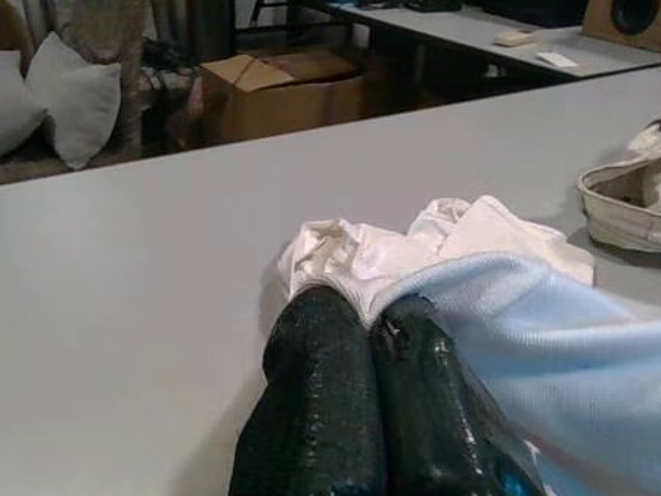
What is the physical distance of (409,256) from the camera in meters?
0.50

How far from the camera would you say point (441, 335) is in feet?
0.26

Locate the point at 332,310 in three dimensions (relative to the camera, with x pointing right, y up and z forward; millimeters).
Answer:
(0, -9, 85)

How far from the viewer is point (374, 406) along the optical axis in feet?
0.22

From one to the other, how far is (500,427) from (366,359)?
0.02 m

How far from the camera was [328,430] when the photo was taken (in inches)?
2.39

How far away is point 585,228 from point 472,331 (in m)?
0.57

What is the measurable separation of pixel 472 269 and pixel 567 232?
0.56 m

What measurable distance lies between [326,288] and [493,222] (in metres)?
0.51

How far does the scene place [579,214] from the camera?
0.64m

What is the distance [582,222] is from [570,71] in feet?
1.97

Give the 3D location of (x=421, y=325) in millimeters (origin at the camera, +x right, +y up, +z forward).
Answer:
(12, -11, 82)

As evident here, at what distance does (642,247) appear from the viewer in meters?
0.55

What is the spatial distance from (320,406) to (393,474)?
0.01 meters

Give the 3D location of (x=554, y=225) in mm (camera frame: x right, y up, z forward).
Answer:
(230, 23, 623)

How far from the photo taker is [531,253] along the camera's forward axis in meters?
0.54

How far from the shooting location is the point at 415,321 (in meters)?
0.08

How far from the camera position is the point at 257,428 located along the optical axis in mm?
65
